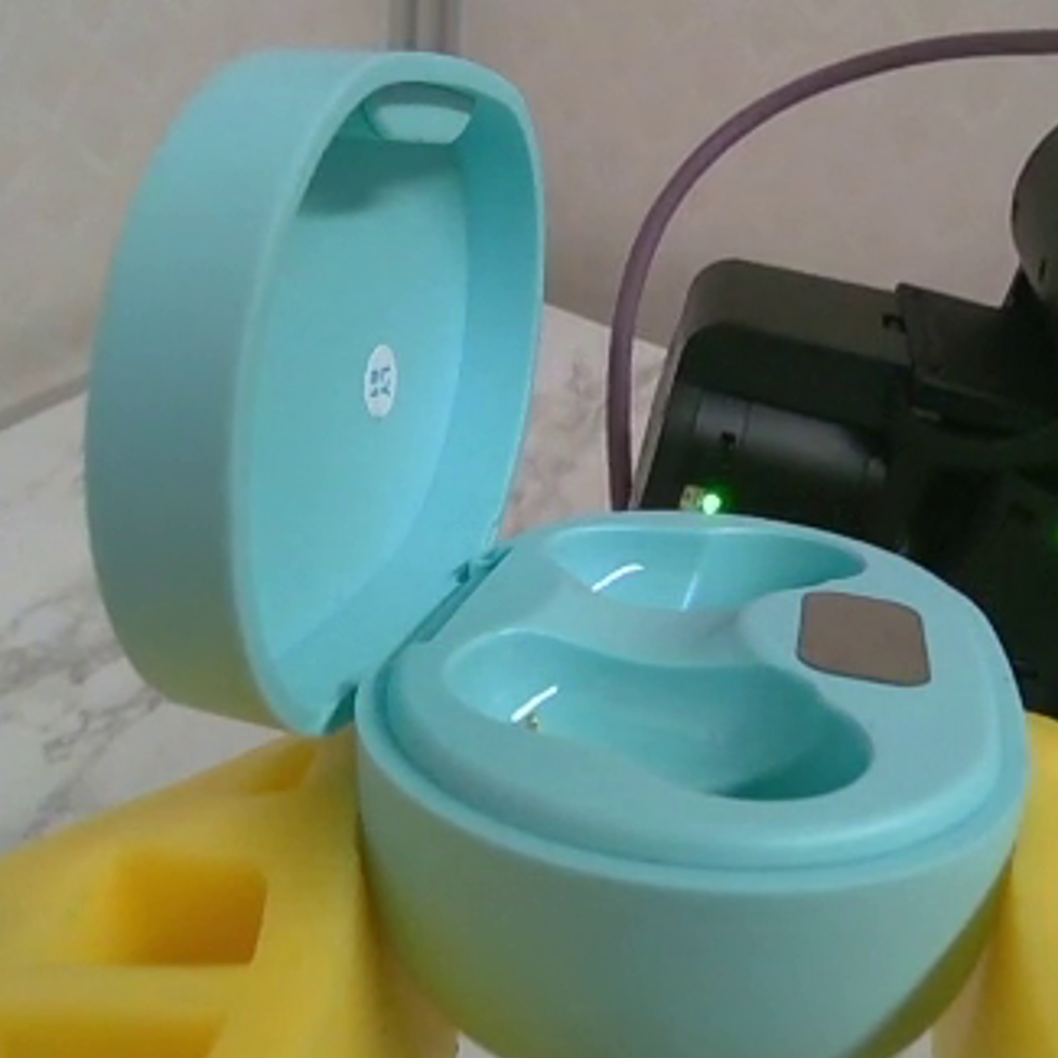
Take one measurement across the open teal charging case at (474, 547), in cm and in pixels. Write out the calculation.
True span: about 7.1 cm
Opposite edges: (147, 178), (911, 1040)
Apparent span = sqrt((911 - 147)^2 + (1040 - 178)^2) = 1152 px
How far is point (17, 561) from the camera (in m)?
0.562
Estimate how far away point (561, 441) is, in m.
0.703
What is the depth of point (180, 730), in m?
0.489
